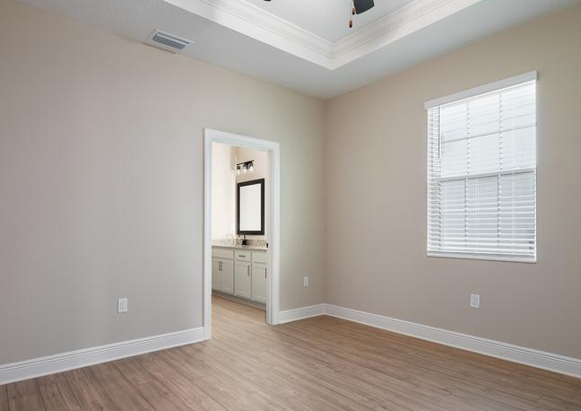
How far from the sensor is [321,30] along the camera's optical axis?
3703mm

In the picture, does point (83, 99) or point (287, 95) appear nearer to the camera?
point (83, 99)

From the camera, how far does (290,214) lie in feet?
15.0

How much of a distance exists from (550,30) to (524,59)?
0.24 meters

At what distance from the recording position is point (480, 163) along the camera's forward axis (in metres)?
3.53

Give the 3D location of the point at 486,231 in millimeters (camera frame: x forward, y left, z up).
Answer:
(3431, -1785, -254)

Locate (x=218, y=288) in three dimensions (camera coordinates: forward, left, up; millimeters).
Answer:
(6054, 1222, -1405)

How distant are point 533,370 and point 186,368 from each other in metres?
2.80

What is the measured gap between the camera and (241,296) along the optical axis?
5466 mm

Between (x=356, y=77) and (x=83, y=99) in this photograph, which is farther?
(x=356, y=77)

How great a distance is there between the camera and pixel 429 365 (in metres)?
3.02

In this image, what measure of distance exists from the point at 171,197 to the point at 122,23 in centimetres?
151

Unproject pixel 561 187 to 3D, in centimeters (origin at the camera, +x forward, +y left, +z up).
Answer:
(299, -212, 13)

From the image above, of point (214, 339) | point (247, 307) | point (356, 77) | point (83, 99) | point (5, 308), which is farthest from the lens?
point (247, 307)

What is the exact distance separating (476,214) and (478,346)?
3.99 ft

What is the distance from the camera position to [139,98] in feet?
11.0

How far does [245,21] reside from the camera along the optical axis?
329cm

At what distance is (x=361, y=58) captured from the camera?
12.6ft

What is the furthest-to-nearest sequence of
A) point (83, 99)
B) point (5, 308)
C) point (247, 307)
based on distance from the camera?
point (247, 307) → point (83, 99) → point (5, 308)

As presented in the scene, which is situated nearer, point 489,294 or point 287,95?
point 489,294

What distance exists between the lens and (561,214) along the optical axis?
297 centimetres

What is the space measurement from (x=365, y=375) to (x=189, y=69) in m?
3.23

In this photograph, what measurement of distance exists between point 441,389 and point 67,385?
8.79ft
